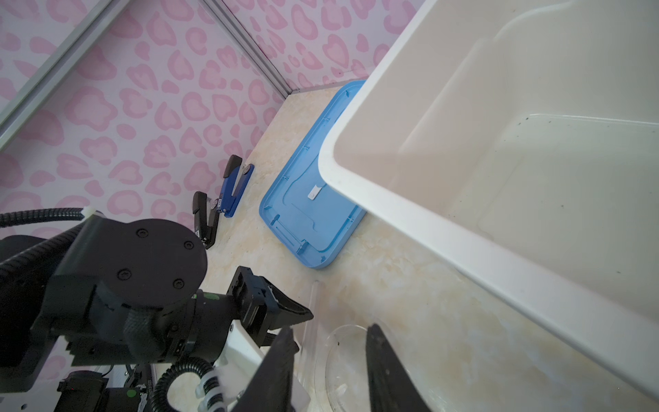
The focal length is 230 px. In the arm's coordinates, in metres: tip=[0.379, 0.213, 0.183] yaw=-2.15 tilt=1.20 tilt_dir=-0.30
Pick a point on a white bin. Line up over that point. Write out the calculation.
White bin: at (493, 142)
Where the gripper would land: (437, 366)
Offset right in the picture: about 0.118 m
Offset up in the picture: about 0.193 m
Picture right, in the arm's axes = (cos(yaw), sin(yaw)) = (cos(-2.15), sin(-2.15)) = (-0.547, -0.837)
Picture up, in the arm's axes = (-sin(yaw), cos(yaw)) = (0.837, -0.547)
Move = offset right * picture right + offset up * picture up = 0.118 * (-0.547, -0.837) + 0.193 * (0.837, -0.547) = (0.097, -0.204) m
New position = tip + move = (0.379, 0.213) + (0.097, -0.204) = (0.476, 0.009) m
Length of the move = sqrt(0.097^2 + (-0.204)^2) = 0.226 m
Lined up before moving (within 0.02 m)? 0.226 >= 0.02, so no
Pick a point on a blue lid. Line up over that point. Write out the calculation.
Blue lid: at (310, 216)
Where the gripper would land: (437, 366)
Offset right in the picture: about -0.150 m
Offset up in the picture: about 0.209 m
Picture right, in the arm's axes = (cos(yaw), sin(yaw)) = (cos(-2.15), sin(-2.15)) = (-0.547, -0.837)
Picture up, in the arm's axes = (-sin(yaw), cos(yaw)) = (0.837, -0.547)
Move = offset right * picture right + offset up * picture up = -0.150 * (-0.547, -0.837) + 0.209 * (0.837, -0.547) = (0.257, 0.011) m
New position = tip + move = (0.379, 0.213) + (0.257, 0.011) = (0.636, 0.224) m
Length of the move = sqrt(0.257^2 + 0.011^2) = 0.257 m
Lined up before moving (within 0.02 m)? 0.257 >= 0.02, so no
